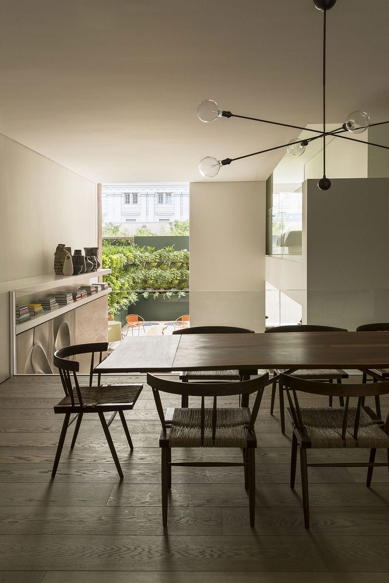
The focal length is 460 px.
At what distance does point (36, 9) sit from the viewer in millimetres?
2412

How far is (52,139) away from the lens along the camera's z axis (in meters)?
5.15

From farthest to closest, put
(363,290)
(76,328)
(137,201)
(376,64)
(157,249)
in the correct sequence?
(137,201)
(157,249)
(76,328)
(363,290)
(376,64)

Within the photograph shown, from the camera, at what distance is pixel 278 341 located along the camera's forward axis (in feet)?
9.69

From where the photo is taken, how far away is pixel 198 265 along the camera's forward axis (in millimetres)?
8602

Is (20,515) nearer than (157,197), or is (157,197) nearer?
(20,515)

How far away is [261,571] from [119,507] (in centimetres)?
77

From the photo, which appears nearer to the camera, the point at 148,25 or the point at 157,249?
the point at 148,25

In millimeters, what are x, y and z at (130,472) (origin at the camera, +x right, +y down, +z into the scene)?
(-363, 1021, 2568)

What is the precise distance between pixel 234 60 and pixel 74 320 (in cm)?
454

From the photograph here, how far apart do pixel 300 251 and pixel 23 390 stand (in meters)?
3.71

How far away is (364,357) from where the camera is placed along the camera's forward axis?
2490 millimetres

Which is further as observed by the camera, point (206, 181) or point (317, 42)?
point (206, 181)

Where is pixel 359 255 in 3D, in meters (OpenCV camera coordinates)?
(1.91, -0.42, 5.27)

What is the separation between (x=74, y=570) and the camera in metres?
1.79

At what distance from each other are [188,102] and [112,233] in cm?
1771

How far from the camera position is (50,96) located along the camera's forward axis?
149 inches

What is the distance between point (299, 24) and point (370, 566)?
274 cm

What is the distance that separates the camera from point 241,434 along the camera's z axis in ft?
6.93

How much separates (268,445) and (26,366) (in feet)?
9.93

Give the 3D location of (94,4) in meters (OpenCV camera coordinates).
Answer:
(-0.52, -1.51, 2.38)

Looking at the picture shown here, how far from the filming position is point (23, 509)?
221 cm

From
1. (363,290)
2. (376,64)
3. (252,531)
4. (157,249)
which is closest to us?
(252,531)
